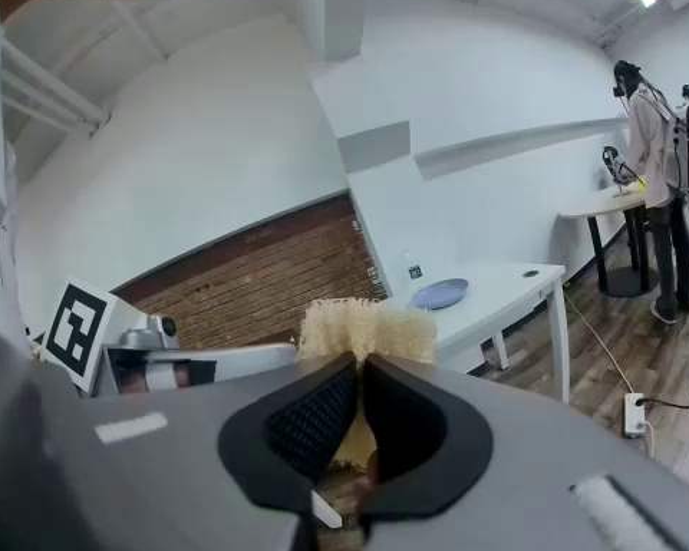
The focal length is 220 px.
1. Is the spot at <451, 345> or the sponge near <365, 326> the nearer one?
sponge near <365, 326>
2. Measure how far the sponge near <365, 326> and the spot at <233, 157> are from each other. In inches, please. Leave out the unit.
53.0
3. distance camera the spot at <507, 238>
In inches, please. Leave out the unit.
52.4
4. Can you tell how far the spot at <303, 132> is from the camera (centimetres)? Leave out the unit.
107.1
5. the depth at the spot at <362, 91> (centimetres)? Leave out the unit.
87.4
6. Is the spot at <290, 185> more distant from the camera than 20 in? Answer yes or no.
Yes.
